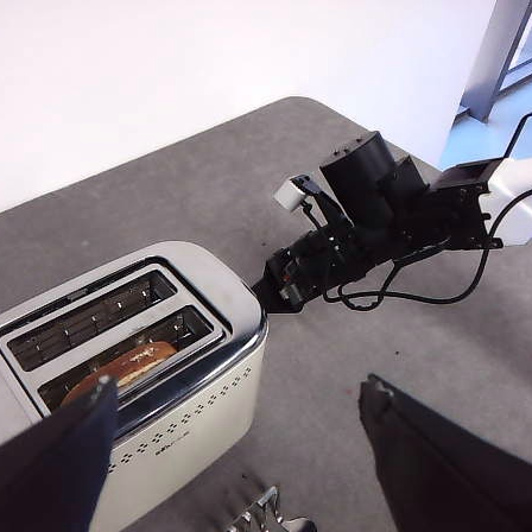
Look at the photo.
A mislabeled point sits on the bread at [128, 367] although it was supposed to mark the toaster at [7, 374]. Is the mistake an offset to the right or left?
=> Right.
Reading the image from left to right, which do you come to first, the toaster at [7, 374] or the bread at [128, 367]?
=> The toaster.
